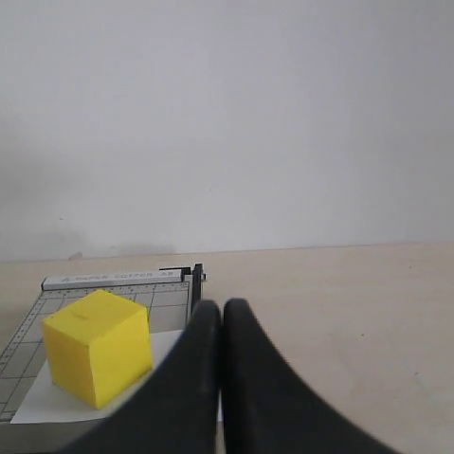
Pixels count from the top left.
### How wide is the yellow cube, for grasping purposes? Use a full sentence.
The yellow cube has a width of 9.1 cm.

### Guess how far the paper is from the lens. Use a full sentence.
The z-distance from the camera to the paper is 38.0 cm.

